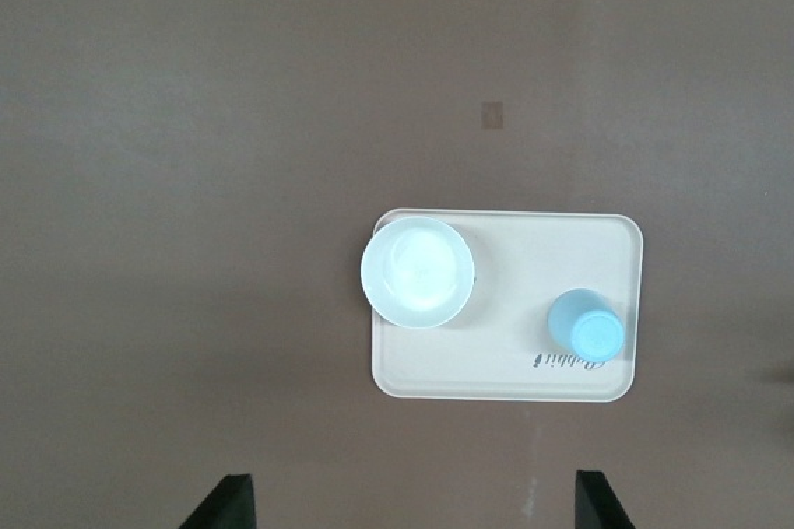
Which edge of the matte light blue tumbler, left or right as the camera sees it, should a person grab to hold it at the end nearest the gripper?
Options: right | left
left
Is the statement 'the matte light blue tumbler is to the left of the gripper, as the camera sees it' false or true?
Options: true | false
false
